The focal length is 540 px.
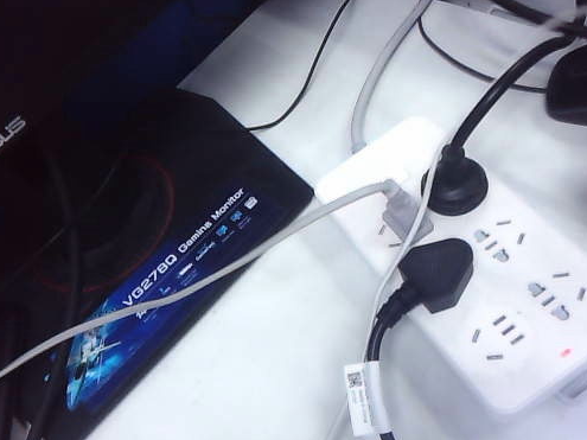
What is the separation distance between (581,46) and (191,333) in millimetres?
334

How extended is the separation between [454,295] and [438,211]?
0.191ft

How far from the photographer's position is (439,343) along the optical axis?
27.5cm

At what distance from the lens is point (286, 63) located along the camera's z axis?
1.526ft

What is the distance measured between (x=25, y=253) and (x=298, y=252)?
8.15 inches

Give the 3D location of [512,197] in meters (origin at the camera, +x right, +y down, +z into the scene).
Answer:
(0.127, -0.013, 0.308)

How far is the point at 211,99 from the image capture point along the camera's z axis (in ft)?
1.499

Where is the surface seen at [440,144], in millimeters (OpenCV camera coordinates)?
(94, -48, 341)

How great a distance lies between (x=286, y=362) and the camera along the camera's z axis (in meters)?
0.326

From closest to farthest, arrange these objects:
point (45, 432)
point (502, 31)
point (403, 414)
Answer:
point (403, 414), point (45, 432), point (502, 31)

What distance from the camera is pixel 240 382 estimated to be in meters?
0.329

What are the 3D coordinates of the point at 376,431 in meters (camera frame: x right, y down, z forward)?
(0.042, 0.107, 0.269)

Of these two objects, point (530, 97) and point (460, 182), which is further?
point (530, 97)

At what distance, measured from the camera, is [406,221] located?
1.013ft

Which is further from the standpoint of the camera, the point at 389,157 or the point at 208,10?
the point at 208,10

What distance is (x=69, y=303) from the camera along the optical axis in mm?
347

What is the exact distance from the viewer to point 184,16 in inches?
18.13

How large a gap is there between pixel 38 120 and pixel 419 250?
0.214 metres

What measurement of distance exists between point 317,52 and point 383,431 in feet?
1.027

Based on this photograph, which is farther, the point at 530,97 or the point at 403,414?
the point at 530,97

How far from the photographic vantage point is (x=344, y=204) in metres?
0.306

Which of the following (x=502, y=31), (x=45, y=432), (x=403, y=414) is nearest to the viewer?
(x=403, y=414)

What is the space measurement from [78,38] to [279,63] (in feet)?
0.690
